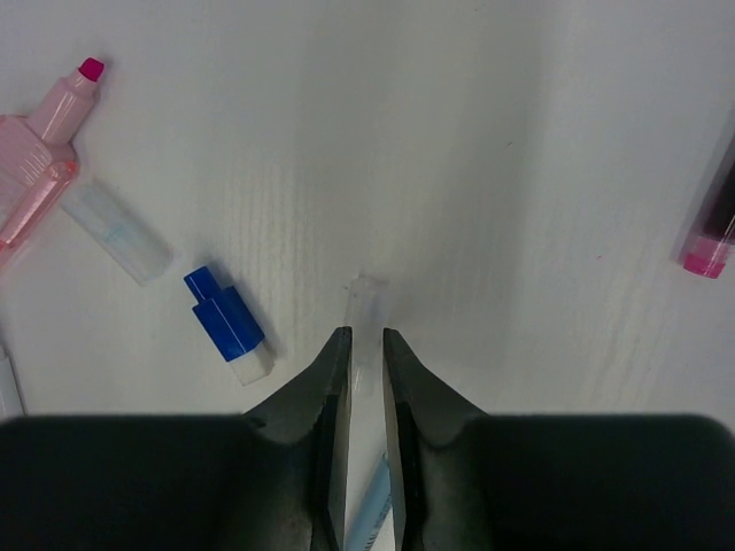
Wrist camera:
(1) Which would the camera see as farther away: the light blue pen at (371, 512) or the table at (518, 138)?
A: the table
B: the light blue pen
Solution: B
(2) Which is the closer of the two, the spot at pixel (373, 489) or the pink highlighter at (40, 167)?
A: the pink highlighter at (40, 167)
B: the spot at pixel (373, 489)
Solution: A
(3) what depth is the spot at pixel (671, 93) at
A: 5.2 cm
B: 8.0 cm
C: 12.3 cm
Solution: C
(4) Does the spot at pixel (650, 147) or the blue cap at (226, 323) sit farther from the camera?
A: the spot at pixel (650, 147)
B: the blue cap at (226, 323)
Solution: B
(5) Checking: how far is the spot at pixel (552, 403) from my camera right now?
A: 15.5 cm
B: 30.2 cm
Solution: A
